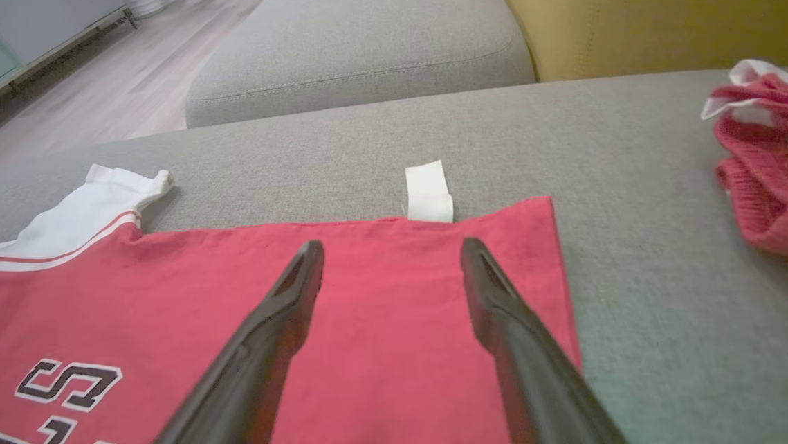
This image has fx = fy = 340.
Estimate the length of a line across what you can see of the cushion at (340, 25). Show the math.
Real size: about 51.1 cm
Edges: (225, 41), (505, 3)
Apparent size = sqrt((505 - 225)^2 + (41 - 3)^2) = 283 px
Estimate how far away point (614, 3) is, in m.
0.352
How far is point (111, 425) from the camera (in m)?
0.159
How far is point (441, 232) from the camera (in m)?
0.194
